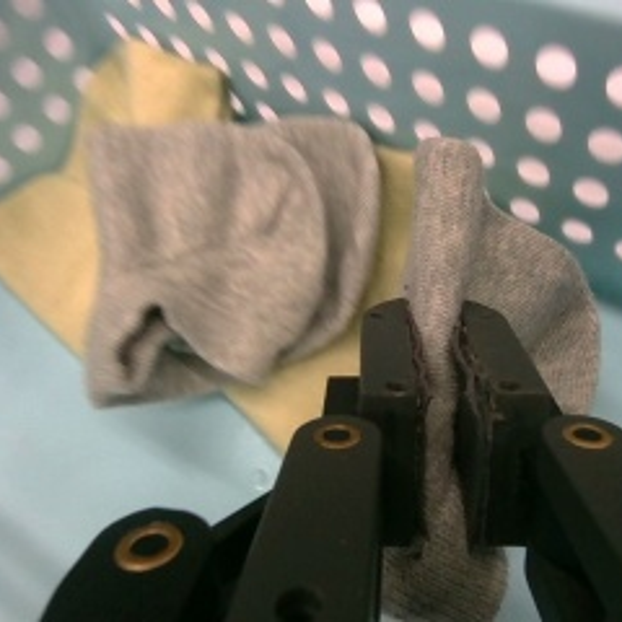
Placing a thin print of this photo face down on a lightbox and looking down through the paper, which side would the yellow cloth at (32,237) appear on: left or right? right
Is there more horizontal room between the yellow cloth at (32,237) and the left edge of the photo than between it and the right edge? no
